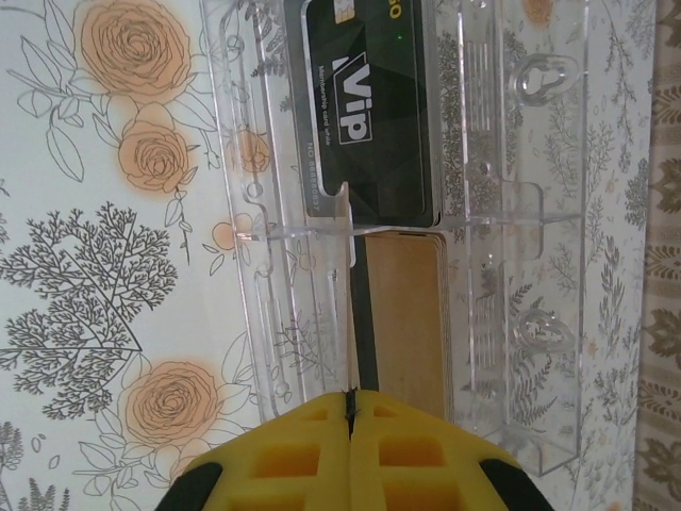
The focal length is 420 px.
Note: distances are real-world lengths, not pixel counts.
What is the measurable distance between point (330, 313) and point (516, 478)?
155 millimetres

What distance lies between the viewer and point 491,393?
287 millimetres

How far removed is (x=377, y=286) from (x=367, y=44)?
0.294ft

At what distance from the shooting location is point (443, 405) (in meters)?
0.16

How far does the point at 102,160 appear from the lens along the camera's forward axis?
15.8 centimetres

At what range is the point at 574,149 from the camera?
0.30m

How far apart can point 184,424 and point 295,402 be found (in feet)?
0.18

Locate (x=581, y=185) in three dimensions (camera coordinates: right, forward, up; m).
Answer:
(0.177, 0.307, 0.052)

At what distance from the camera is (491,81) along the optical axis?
9.82 inches

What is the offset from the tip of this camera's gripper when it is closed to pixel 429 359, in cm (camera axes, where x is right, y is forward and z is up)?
(3.1, 6.3, -0.3)

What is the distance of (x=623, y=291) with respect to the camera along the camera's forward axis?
13.93 inches

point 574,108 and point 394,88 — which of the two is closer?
point 394,88

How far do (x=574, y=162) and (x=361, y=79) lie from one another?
0.22m

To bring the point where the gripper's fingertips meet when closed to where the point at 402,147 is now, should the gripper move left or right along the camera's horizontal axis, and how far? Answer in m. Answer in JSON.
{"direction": "right", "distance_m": 0.019}

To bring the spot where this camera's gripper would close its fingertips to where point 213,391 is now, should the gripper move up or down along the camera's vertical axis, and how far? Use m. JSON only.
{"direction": "down", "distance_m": 0.027}

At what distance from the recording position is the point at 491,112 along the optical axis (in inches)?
9.95

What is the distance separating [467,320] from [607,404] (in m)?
0.21

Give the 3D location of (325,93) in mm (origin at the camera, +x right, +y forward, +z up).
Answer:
(-7, 156, 61)

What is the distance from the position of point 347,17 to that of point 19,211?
13.5 centimetres

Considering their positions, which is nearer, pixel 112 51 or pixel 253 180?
pixel 112 51

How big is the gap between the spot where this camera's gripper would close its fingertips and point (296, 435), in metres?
0.03

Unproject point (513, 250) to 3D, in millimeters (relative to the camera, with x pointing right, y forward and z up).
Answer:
(114, 279, 3)

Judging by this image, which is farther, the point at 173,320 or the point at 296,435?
the point at 173,320

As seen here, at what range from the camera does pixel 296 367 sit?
209mm

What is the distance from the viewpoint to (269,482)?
0.06 m

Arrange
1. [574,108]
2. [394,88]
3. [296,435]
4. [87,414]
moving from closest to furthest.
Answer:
1. [296,435]
2. [394,88]
3. [87,414]
4. [574,108]

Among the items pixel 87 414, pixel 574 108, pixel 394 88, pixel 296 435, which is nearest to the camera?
pixel 296 435
